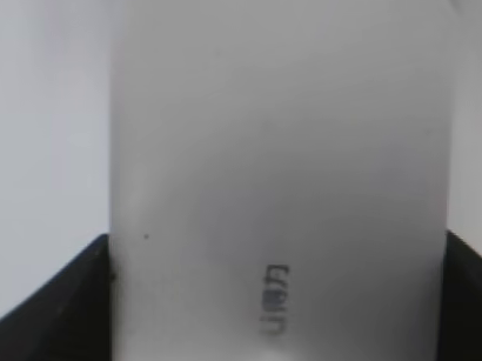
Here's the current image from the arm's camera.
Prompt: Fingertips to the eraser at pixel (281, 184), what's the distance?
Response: 2.8 cm

